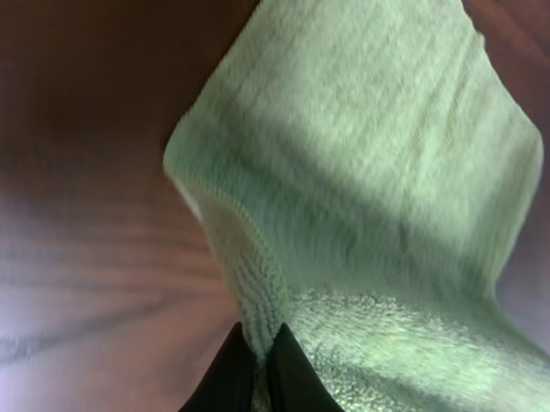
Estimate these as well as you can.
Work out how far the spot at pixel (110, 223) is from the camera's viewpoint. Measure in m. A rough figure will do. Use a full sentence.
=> Measured from the camera, the spot at pixel (110, 223) is 0.14 m away.
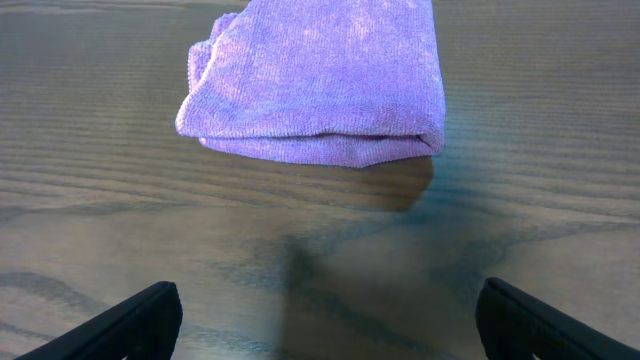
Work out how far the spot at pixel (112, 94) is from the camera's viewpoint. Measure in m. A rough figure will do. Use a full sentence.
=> Measured from the camera, the spot at pixel (112, 94) is 0.25 m away.
